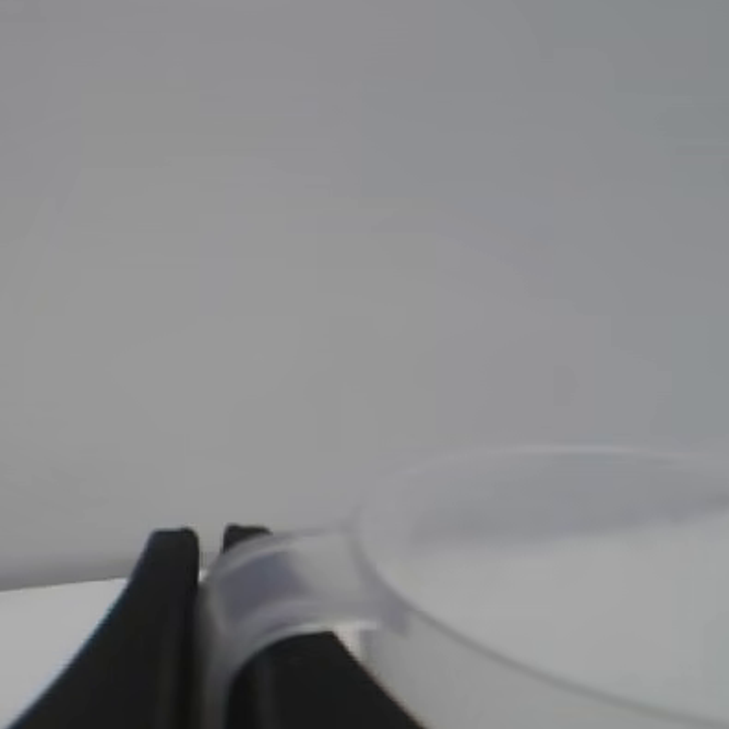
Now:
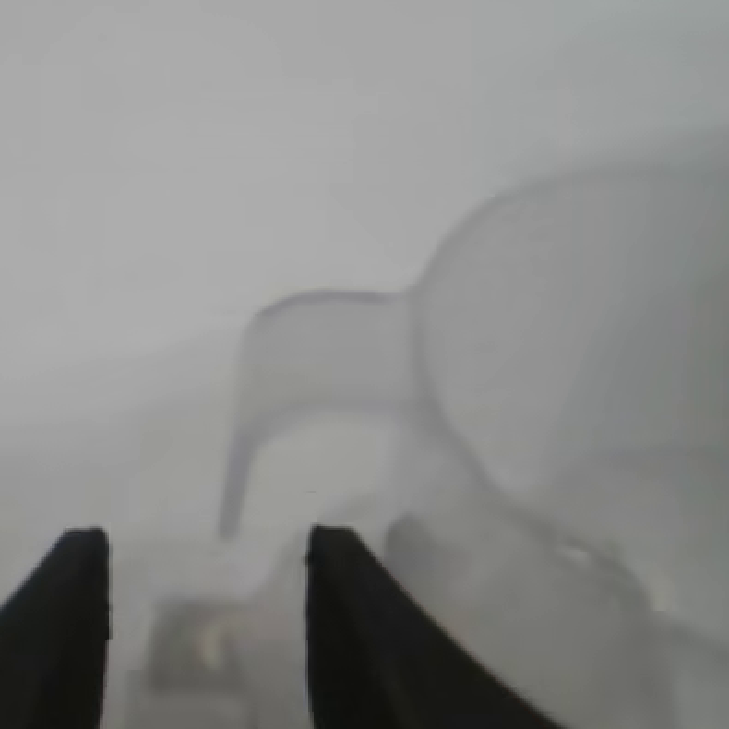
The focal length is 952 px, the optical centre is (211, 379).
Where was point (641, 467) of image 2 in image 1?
out of view
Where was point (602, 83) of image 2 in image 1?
out of view
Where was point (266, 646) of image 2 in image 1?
out of view
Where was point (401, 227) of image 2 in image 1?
out of view
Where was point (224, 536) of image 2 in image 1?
out of view
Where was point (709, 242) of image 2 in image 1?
out of view
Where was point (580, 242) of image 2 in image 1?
out of view
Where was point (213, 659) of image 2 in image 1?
out of view
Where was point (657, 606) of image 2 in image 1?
out of view
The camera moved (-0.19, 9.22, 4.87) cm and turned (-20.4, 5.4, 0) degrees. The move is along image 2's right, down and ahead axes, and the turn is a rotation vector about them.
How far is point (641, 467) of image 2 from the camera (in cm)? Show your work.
In image 1: out of view, so can't triangulate
Estimated depth: about 18.9 cm
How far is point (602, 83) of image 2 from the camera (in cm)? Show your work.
In image 1: out of view, so can't triangulate
Estimated depth: about 29.6 cm
